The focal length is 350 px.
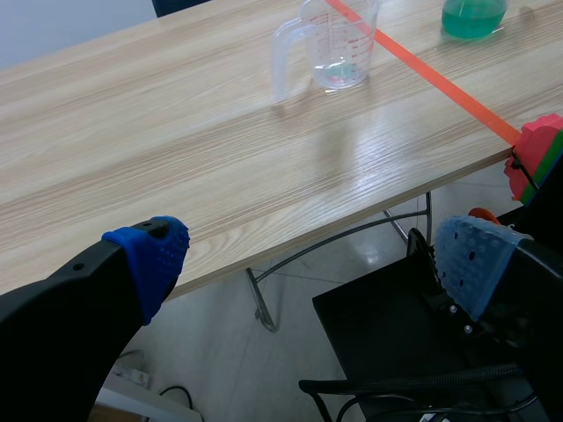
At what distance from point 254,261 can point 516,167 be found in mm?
267

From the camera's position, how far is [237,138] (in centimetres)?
41.0

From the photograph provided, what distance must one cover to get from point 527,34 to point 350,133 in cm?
29.0

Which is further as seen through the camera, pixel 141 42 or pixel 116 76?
pixel 141 42

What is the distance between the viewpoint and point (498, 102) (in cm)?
38.2

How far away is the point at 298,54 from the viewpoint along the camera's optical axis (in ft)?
1.652

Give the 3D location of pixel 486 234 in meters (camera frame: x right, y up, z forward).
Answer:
(0.055, -0.004, 0.093)

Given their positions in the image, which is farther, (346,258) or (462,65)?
(346,258)

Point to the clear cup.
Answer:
[342, 44]

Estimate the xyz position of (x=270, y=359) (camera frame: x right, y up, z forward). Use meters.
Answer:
(-0.038, -0.398, 0.971)

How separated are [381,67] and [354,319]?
348 mm

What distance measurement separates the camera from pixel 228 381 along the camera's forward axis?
37.59 inches

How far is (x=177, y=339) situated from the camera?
3.448 ft

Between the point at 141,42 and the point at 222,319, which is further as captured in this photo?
the point at 222,319

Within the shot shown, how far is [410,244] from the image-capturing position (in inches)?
21.92

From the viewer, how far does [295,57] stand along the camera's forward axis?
500 millimetres

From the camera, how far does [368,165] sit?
35.4 centimetres

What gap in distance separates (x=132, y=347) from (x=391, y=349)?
88.6cm
